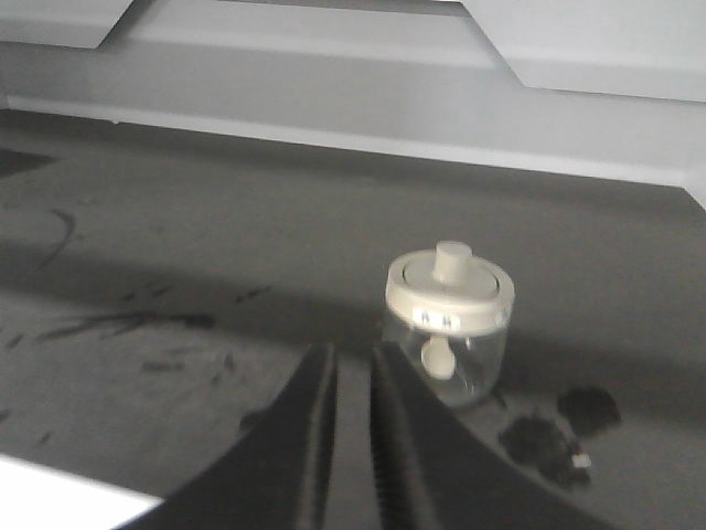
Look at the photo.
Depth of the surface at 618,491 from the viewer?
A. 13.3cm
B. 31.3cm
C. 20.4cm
B

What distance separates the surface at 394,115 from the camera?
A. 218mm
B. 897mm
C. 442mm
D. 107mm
B

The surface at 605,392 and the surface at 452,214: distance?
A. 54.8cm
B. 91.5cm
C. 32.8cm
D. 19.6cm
C

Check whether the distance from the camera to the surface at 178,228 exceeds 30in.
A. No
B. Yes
A

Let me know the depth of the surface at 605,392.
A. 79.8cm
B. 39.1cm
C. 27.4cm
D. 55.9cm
B

